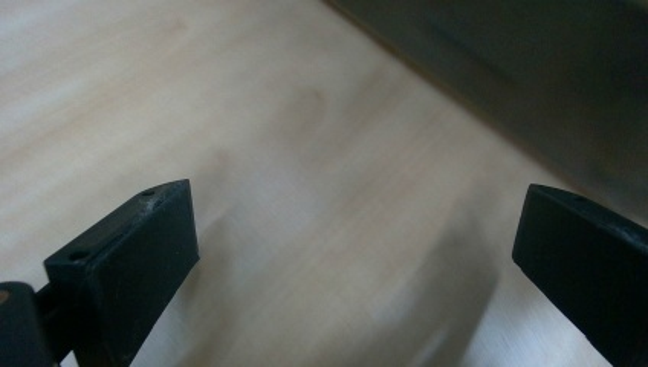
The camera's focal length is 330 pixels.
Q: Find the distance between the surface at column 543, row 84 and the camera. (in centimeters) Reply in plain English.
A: Close to 13.8 cm.
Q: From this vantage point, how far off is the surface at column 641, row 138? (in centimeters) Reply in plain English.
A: Estimated at 12.8 cm.
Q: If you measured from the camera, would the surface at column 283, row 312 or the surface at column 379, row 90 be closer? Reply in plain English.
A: The closer one is the surface at column 283, row 312.
